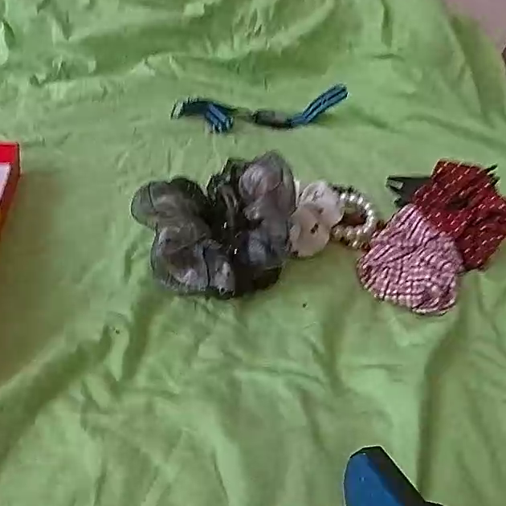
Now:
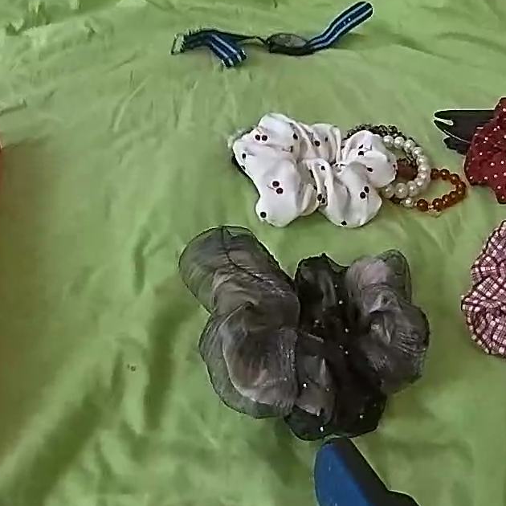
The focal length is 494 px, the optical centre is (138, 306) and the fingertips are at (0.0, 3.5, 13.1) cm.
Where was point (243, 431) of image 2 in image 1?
[200, 380]
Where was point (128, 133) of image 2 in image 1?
[127, 174]
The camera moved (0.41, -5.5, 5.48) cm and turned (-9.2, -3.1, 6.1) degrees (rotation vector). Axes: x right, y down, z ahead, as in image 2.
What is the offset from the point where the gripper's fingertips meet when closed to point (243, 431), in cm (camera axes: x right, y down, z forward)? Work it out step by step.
Same point in image 1: (200, 380)
Lens distortion: small
Corrected for the turn = (200, 380) rotated by (9.2, 3.1, -6.1) degrees = (230, 292)
Disparity in y = 292 − 431 = -139 px
Pixels from centre = 292 − 306 = -14 px
Depth = (focal length × move down − pixels from centre × move ahead) ÷ disparity = (494 × (-5.5) − (-14) × 5.48) ÷ (-139) = (-2717 − (-76.72)) ÷ (-139) = -2640.28 ÷ (-139) = 19.0 cm
Right of the camera ≈ 4.2 cm
Down from the camera ≈ 5.0 cm
Offset = (right, down, depth) − fingertips = (4.2, 5.0, 19.0) − (0.0, 3.5, 13.1) = (4.2, 1.5, 5.9) cm
Would closing now pinch that exact spot? no
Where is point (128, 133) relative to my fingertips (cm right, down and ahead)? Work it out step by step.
Same point in image 1: (127, 174)
Lens distortion: too large to triangulate
Depth by eye ≈ 33.3 cm
Right of the camera ≈ -0.7 cm
Down from the camera ≈ -12.2 cm
Offset = (right, down, depth) − fingertips = (-0.7, -12.2, 33.3) − (0.0, 3.5, 13.1) = (-0.7, -15.7, 20.2) cm
Would closing now pinch that exact spot? no
